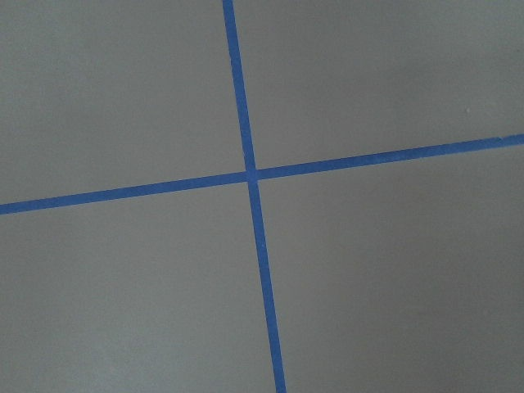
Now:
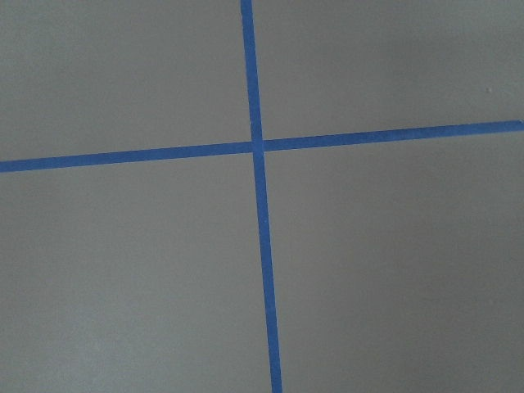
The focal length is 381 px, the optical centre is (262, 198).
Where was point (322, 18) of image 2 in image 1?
[305, 54]
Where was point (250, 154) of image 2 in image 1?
[245, 183]
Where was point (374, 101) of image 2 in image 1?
[358, 127]
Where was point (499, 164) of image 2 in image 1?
[481, 180]
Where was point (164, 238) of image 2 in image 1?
[169, 266]
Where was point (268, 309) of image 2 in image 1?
[270, 328]
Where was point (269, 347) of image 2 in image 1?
[273, 364]
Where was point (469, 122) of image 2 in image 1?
[450, 142]
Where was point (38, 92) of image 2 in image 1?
[48, 137]
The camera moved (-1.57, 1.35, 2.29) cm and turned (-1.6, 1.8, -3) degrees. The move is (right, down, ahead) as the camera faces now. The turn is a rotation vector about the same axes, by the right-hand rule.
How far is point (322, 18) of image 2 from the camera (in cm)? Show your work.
Same point in image 1: (305, 54)
Lens distortion: small
Corrected for the turn = (305, 54) rotated by (1.6, -1.8, 3) degrees = (301, 44)
Parallax in y = 44 - 18 = 26 px
Pixels from centre = 44 - 198 = -154 px
Depth = (focal length * move down - pixels from centre * move ahead) / parallax = (381 * 1.35 - (-154) * 2.29) / 26 = (514.35 - (-352.66)) / 26 = 867.01 / 26 = 33.3 cm
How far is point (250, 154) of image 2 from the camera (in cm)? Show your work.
Same point in image 1: (245, 183)
Lens distortion: small
Corrected for the turn = (245, 183) rotated by (1.6, -1.8, 3) degrees = (234, 171)
Parallax in y = 171 - 154 = 17 px
Pixels from centre = 171 - 198 = -27 px
Depth = (focal length * move down - pixels from centre * move ahead) / parallax = (381 * 1.35 - (-27) * 2.29) / 17 = (514.35 - (-61.83)) / 17 = 576.18 / 17 = 33.9 cm
